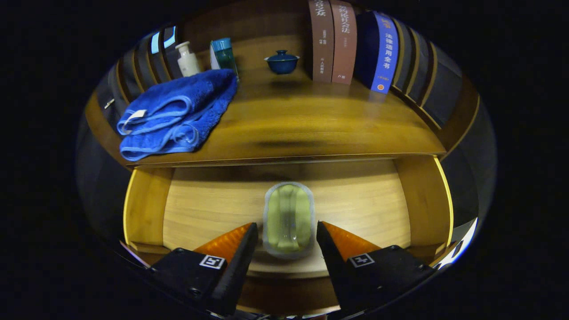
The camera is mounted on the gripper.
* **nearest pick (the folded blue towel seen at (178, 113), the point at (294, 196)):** the folded blue towel seen at (178, 113)
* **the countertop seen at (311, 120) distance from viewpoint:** 16 cm
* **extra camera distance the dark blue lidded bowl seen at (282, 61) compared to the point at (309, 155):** 8 cm
